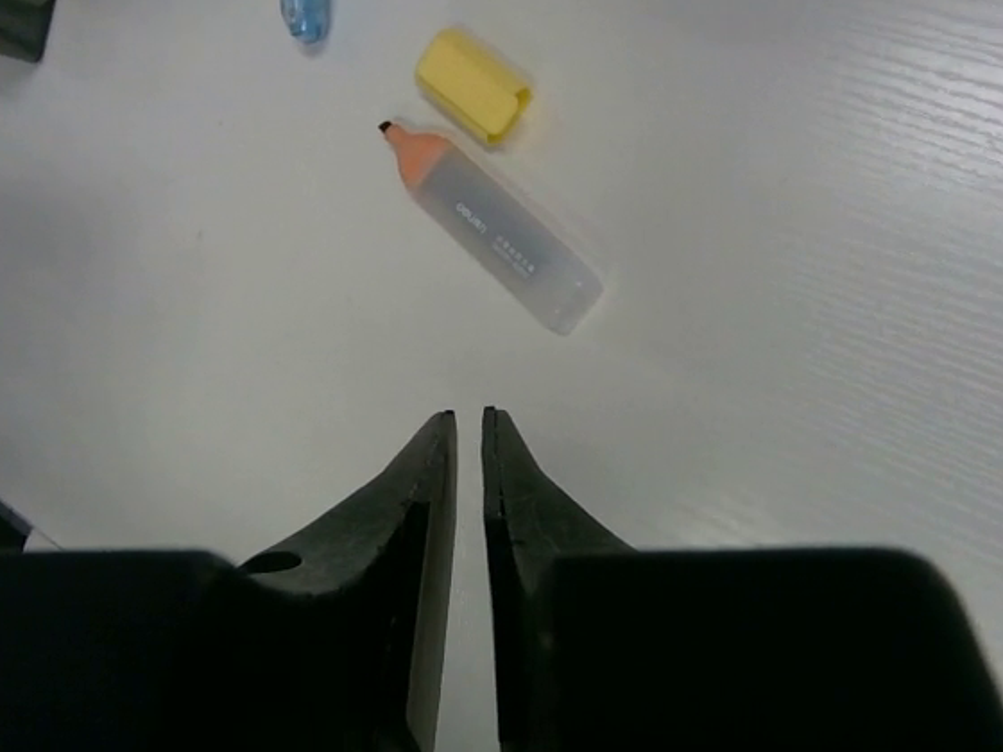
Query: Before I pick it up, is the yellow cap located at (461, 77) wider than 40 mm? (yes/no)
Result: No
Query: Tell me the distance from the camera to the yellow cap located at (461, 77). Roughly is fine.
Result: 236 mm, roughly.
